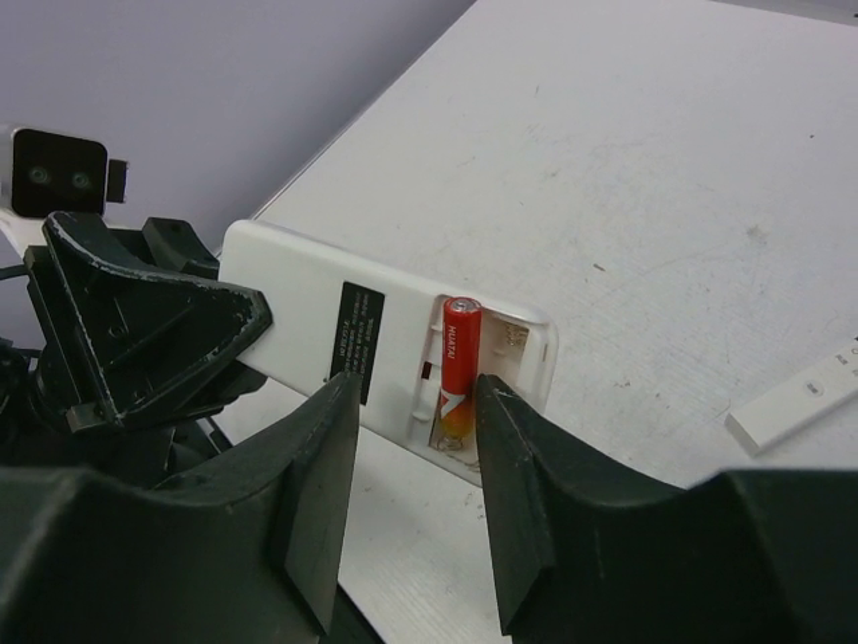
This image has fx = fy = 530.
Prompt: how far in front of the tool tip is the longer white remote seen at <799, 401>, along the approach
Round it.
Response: 4 inches

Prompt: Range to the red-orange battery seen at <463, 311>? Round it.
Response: 5 inches

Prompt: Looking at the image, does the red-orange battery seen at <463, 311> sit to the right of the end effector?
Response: yes

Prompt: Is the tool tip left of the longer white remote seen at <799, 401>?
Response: yes

